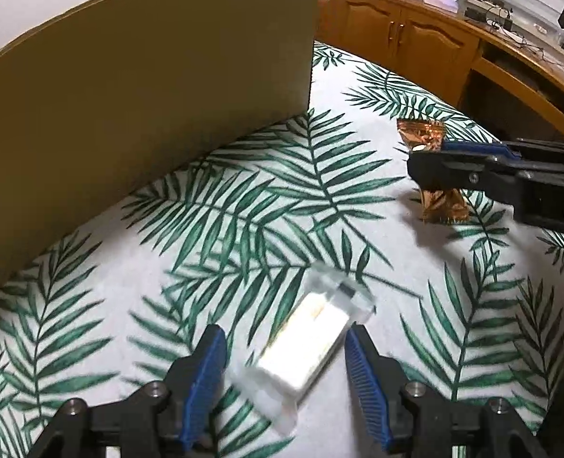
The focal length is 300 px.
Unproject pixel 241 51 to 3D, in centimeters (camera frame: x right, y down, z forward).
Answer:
(-2.4, -10.6, 15.0)

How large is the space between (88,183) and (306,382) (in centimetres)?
15.7

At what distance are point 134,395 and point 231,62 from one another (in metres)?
0.17

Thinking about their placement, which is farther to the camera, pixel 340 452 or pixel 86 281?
pixel 86 281

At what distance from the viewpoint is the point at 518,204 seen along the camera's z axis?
8.3 cm

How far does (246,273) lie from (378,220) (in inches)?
3.13

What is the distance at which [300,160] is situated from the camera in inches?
7.36

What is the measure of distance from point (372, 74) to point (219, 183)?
0.739ft

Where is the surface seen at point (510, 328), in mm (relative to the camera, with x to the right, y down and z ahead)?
(126, 51, 119)

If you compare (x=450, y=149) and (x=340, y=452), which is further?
(x=450, y=149)

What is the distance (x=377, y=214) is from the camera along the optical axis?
0.537ft

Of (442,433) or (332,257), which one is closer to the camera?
(442,433)

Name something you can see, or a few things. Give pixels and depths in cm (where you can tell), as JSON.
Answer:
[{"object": "palm-leaf cloth", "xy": [241, 206], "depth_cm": 16.5}, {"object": "clear-wrapped white snack bar", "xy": [306, 352]}, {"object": "tall open brown cardboard box", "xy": [112, 120], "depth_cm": 13.1}]

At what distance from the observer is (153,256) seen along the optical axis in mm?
146

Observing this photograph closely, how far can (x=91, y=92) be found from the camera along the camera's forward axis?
0.364 ft

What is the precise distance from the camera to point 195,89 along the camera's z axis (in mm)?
152

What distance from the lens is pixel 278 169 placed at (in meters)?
0.18

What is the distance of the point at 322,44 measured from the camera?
34.1 cm
